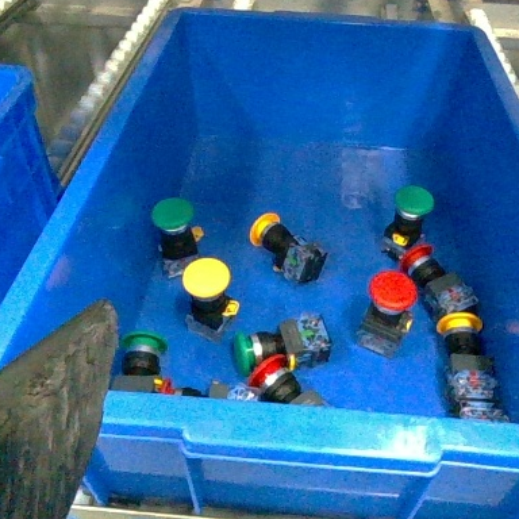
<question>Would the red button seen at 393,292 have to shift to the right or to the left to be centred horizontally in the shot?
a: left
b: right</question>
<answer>a: left</answer>
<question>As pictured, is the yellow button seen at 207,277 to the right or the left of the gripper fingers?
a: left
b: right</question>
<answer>a: left</answer>
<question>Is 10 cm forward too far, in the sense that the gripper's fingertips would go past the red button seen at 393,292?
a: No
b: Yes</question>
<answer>a: No</answer>
